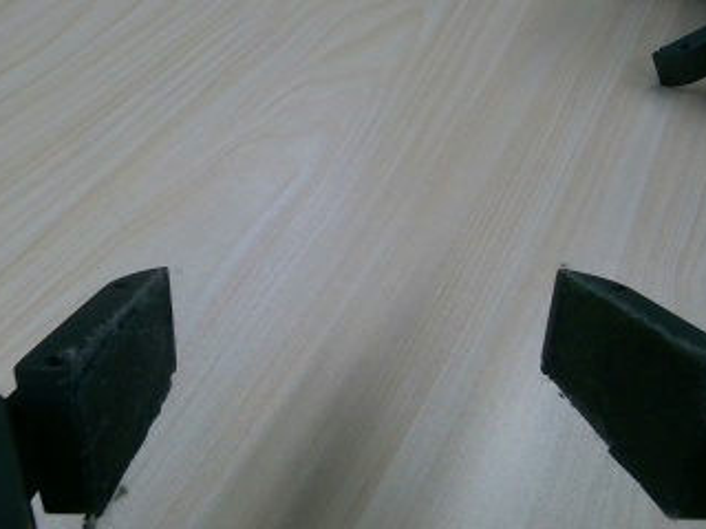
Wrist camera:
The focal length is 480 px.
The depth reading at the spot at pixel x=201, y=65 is 21 centimetres.
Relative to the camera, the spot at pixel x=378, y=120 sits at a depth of 21 centimetres.
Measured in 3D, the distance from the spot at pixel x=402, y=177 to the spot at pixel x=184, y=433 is 12 centimetres.
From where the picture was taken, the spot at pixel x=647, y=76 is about 25 centimetres away.
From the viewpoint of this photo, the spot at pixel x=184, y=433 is 14 centimetres away.
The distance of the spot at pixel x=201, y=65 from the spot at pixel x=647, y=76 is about 22 centimetres.
